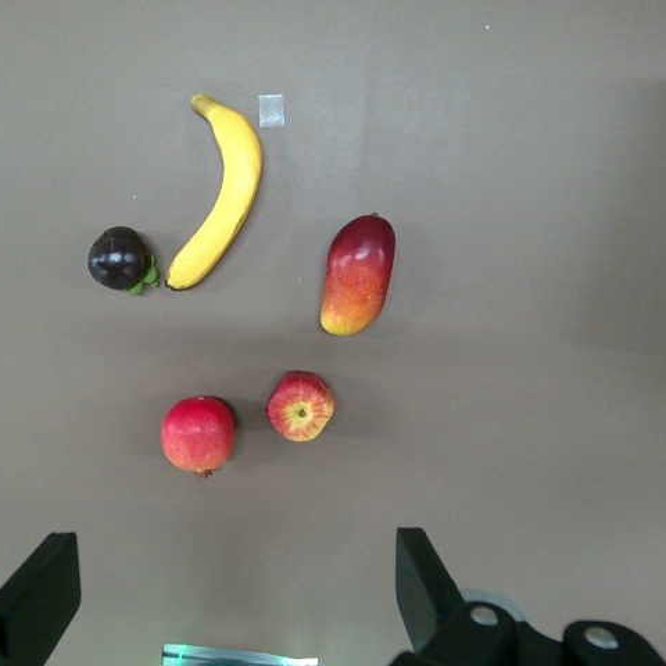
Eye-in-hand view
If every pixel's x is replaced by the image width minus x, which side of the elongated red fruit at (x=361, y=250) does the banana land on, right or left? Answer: right
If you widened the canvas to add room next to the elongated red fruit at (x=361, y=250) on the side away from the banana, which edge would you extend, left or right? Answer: right
